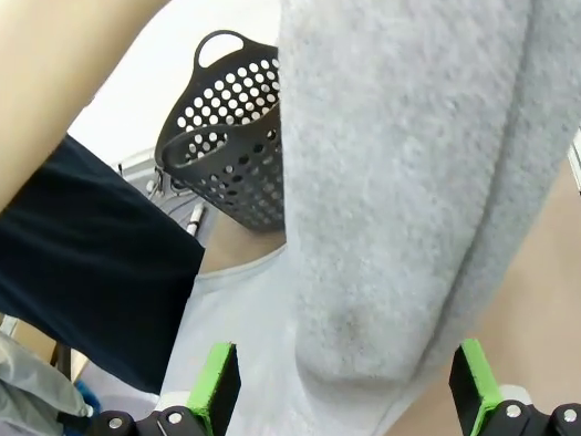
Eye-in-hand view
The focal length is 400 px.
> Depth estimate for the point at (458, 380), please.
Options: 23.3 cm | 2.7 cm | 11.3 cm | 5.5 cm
11.3 cm
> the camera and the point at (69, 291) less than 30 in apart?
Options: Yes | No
Yes
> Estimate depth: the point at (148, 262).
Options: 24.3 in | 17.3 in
24.3 in
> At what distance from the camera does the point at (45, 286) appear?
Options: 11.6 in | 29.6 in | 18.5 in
18.5 in
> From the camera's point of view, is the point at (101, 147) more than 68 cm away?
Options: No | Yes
Yes
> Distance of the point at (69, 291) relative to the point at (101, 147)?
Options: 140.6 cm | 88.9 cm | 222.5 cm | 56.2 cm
88.9 cm
